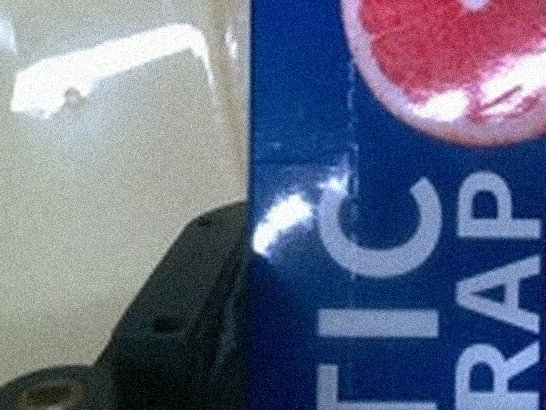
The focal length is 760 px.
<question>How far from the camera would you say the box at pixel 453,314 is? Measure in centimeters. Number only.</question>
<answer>8.7</answer>
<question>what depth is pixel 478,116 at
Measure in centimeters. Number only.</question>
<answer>8.7</answer>
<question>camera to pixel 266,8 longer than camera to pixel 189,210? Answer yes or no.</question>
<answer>no</answer>
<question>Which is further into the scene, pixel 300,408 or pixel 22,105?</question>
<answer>pixel 22,105</answer>
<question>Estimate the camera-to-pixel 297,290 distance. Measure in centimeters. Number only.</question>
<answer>8.9</answer>
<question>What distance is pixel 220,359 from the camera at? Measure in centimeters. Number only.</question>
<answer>7.8</answer>
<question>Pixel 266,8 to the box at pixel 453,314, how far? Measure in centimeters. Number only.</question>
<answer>4.2</answer>
